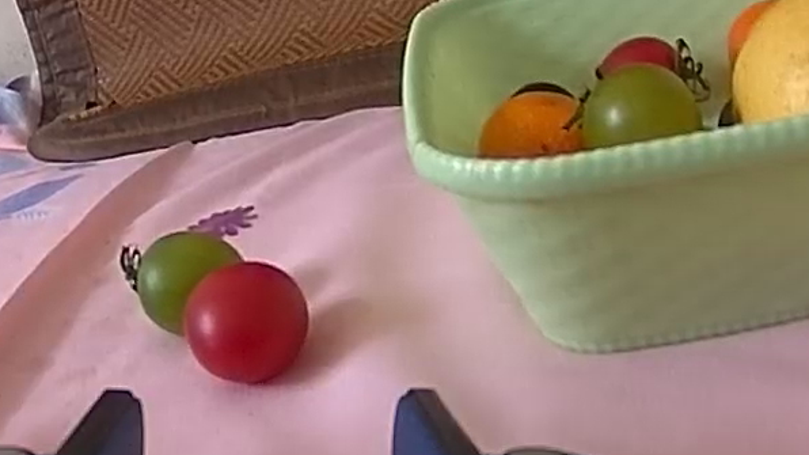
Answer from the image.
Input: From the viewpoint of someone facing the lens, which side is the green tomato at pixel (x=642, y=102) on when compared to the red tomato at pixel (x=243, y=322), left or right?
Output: left
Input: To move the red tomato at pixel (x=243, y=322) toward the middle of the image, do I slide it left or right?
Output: right
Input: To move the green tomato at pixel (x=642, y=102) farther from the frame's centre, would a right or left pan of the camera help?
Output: left
